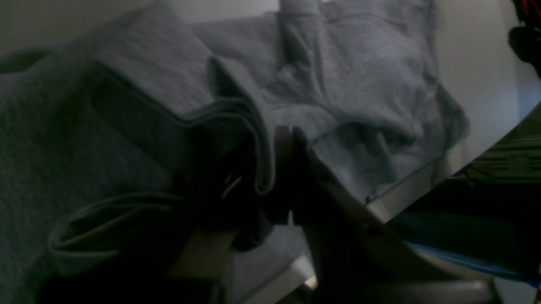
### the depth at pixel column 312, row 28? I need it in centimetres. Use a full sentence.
The distance from the camera to pixel column 312, row 28 is 18.9 cm.

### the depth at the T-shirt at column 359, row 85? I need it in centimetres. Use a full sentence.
The distance from the camera to the T-shirt at column 359, row 85 is 21.5 cm.

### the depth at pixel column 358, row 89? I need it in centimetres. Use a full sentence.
The distance from the camera to pixel column 358, row 89 is 21.4 cm.

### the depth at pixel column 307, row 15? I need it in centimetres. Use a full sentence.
The distance from the camera to pixel column 307, row 15 is 19.0 cm.

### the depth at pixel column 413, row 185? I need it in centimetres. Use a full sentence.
The distance from the camera to pixel column 413, row 185 is 27.7 cm.

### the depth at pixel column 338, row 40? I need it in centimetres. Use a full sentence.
The distance from the camera to pixel column 338, row 40 is 21.0 cm.

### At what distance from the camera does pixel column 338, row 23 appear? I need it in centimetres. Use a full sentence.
The distance between the lens and pixel column 338, row 23 is 21.2 cm.

